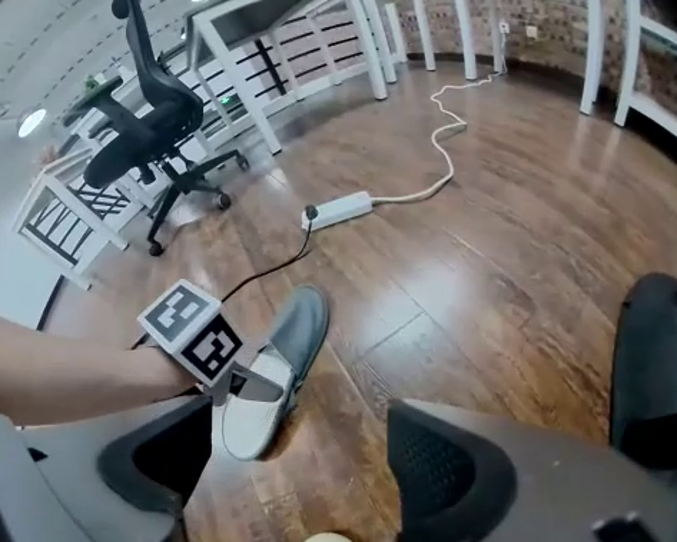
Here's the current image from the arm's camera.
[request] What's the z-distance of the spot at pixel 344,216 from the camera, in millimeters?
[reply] 643 mm
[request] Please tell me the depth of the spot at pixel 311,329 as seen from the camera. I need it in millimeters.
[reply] 433 mm
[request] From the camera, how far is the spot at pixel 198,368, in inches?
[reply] 6 in
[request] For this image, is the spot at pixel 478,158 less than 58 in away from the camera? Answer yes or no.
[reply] yes
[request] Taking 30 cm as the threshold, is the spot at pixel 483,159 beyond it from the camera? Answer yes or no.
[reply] yes
